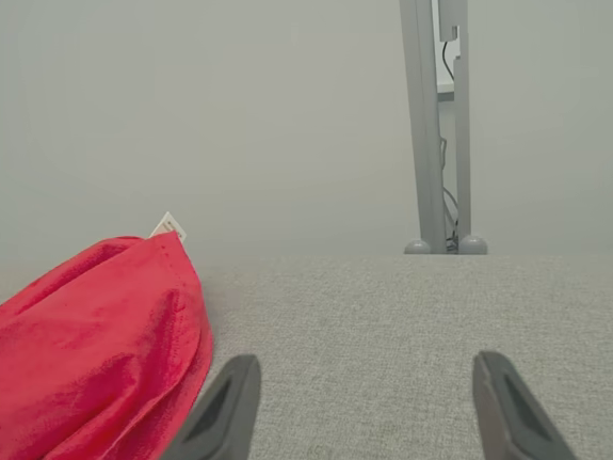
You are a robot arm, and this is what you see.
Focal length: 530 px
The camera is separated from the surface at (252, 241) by 816 millimetres.
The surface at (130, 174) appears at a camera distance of 835 millimetres.
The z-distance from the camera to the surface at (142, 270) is 352 millimetres.
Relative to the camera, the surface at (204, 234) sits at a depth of 837 millimetres.
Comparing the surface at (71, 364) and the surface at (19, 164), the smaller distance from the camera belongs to the surface at (71, 364).
